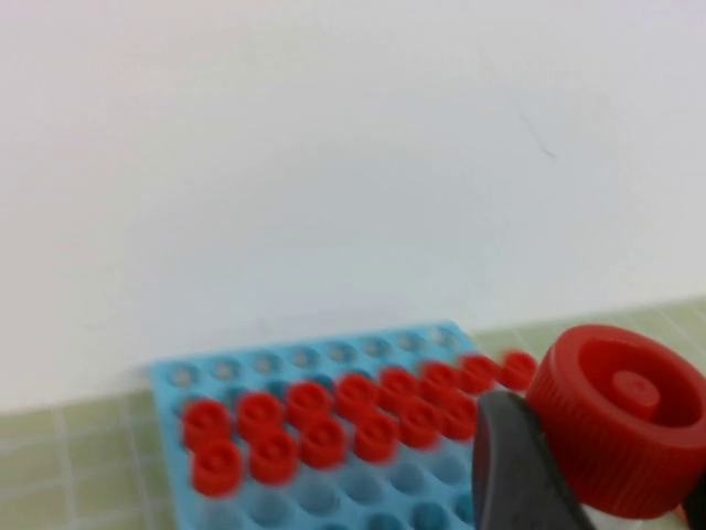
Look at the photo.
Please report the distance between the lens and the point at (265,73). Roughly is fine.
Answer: 420 mm
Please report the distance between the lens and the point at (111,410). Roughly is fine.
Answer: 531 mm
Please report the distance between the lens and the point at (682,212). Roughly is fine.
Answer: 663 mm
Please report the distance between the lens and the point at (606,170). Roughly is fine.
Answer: 586 mm
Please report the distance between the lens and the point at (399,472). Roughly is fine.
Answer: 417 mm
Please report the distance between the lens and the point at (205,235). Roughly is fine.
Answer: 471 mm
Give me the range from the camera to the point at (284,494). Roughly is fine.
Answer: 400 mm
